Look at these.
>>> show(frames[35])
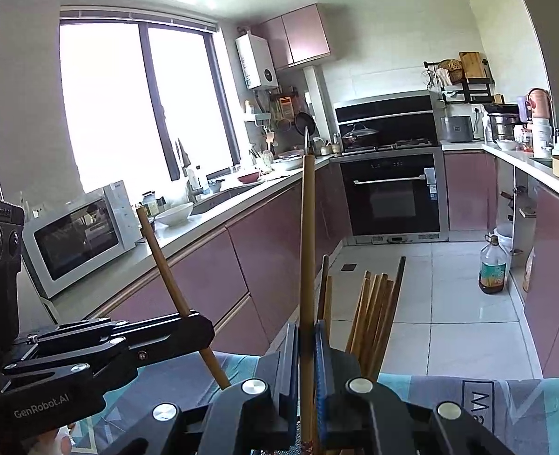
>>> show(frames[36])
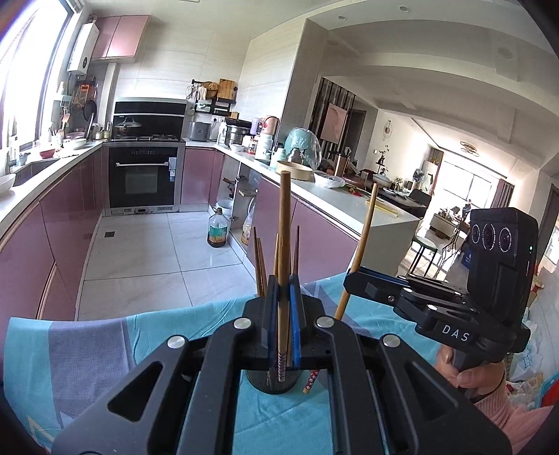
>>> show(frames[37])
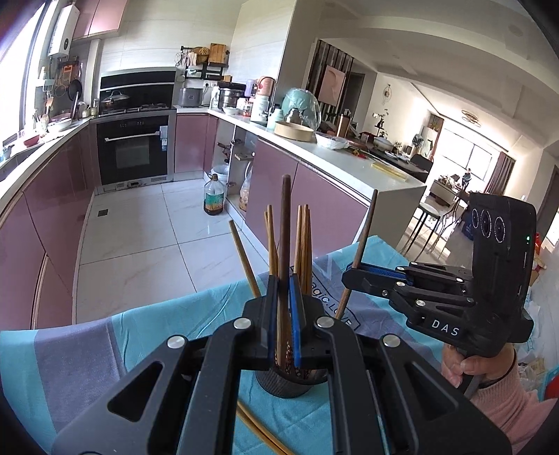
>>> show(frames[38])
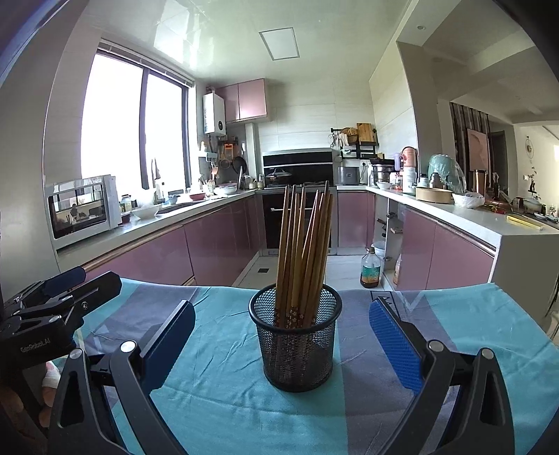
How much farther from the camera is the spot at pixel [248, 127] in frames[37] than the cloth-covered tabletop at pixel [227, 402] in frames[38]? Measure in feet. 3.5 ft
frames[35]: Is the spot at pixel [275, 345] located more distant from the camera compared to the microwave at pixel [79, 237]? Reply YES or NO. YES
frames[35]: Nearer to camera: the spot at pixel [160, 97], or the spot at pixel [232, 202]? The spot at pixel [232, 202]
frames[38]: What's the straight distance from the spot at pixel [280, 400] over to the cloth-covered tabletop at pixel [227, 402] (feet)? 0.2 ft
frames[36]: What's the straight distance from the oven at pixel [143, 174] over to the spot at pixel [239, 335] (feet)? 7.5 ft
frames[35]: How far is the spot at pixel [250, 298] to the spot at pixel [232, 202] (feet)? 1.4 ft
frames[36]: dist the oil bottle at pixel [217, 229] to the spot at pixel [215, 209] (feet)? 0.6 ft
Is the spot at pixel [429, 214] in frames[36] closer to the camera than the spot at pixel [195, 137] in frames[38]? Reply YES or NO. NO
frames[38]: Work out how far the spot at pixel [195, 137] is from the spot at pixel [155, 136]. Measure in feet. 1.8 ft
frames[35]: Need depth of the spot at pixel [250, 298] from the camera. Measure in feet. 4.1 ft
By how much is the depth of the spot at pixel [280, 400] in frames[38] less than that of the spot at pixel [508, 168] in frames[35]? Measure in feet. 3.4 ft
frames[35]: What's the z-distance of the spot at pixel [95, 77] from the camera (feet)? 4.0 ft
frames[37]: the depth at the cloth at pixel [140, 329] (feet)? 0.7 ft
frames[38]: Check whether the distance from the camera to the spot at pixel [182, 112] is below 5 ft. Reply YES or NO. NO
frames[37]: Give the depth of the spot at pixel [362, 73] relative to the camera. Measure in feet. 10.8 ft
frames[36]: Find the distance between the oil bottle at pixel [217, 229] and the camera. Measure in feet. 5.8 ft
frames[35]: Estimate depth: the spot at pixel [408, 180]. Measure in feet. 6.6 ft
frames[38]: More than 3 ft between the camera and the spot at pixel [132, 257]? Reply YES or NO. NO
